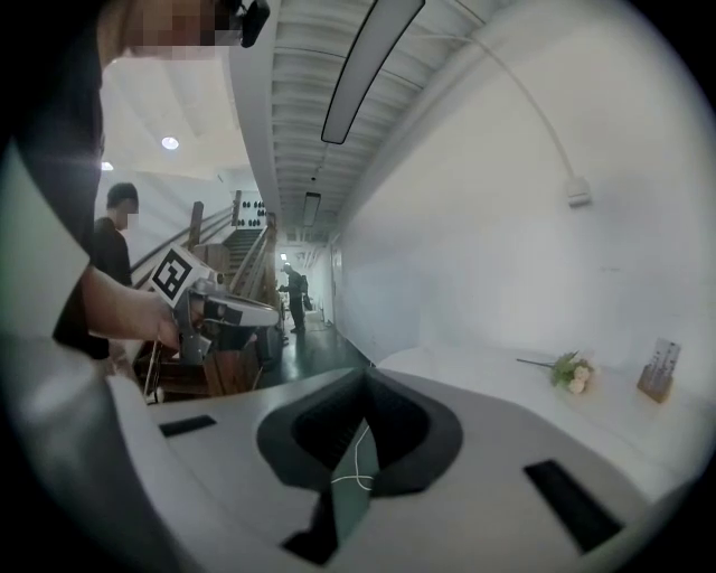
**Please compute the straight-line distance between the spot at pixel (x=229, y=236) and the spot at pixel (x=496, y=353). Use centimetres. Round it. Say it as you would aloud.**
Five hundred twenty-six centimetres

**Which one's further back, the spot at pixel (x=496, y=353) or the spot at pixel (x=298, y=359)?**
The spot at pixel (x=298, y=359)

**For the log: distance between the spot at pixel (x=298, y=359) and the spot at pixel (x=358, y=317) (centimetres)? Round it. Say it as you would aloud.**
One hundred thirteen centimetres

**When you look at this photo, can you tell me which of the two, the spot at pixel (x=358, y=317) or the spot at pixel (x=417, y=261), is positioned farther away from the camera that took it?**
The spot at pixel (x=358, y=317)

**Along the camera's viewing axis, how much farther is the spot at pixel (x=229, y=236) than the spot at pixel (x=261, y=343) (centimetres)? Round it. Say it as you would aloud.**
One hundred seventy-six centimetres

